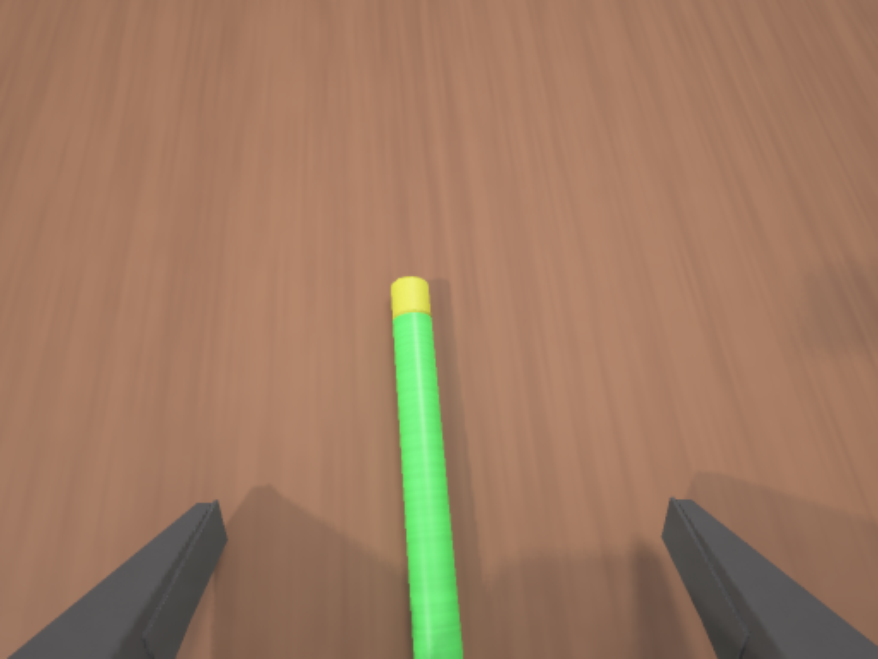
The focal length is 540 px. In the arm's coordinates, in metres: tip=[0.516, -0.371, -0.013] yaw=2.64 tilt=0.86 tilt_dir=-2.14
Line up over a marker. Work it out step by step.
Marker: pixel (424, 477)
Going straight down, the gripper lands at: (443, 518)
Offset right in the image ≈ -0.005 m
Offset up in the image ≈ 0.009 m
Image right, in the arm's axes = (cos(yaw), sin(yaw)) = (cos(2.64), sin(2.64)) = (-0.877, 0.481)
Image up, in the arm's axes = (-sin(yaw), cos(yaw)) = (-0.481, -0.877)
Move = offset right × image right + offset up × image up = -0.005 × (-0.877, 0.481) + 0.009 × (-0.481, -0.877) = (0.000, -0.010) m
Goal = tip + move = (0.516, -0.371) + (0.000, -0.010) = (0.516, -0.381) m
Length of the move = √(0.000² + (-0.010)²) = 0.010 m
Lined up already (within 0.02 m)? 0.010 < 0.02, so yes
